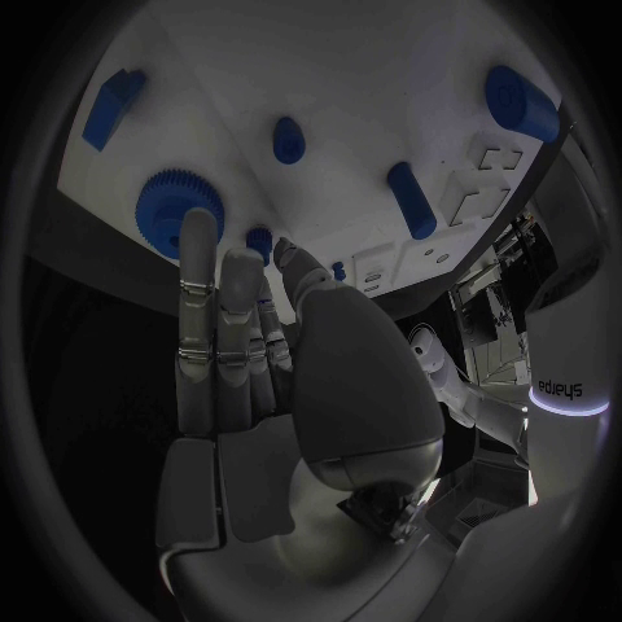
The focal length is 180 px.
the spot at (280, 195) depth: 10 centimeters.
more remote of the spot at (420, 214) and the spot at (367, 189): The spot at (367, 189).
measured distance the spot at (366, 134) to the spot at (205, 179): 9 centimeters.
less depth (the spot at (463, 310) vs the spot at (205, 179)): The spot at (205, 179).
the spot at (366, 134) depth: 7 centimeters.
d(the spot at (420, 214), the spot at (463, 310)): 169 centimeters.
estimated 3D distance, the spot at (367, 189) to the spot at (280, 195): 6 centimeters.
